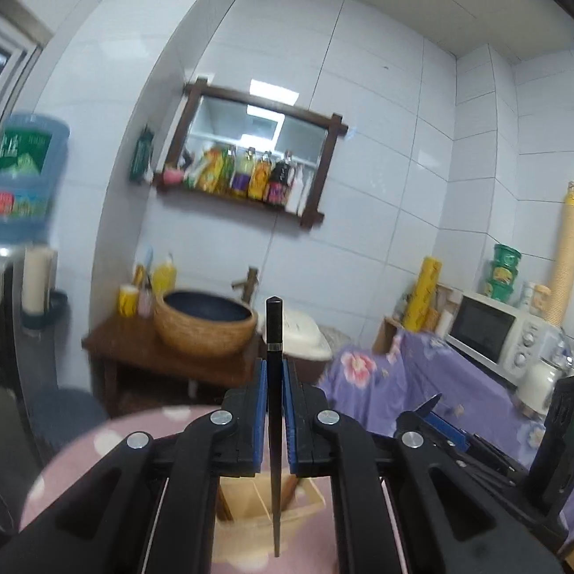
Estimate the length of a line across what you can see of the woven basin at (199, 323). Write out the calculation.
Physical size: about 33.2 cm
Edge pixels: (154, 316), (252, 333)
Size in the image = sqrt((252 - 154)^2 + (333 - 316)^2) = 99 px
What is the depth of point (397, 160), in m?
1.16
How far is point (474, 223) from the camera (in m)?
1.02
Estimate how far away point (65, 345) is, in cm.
75.9
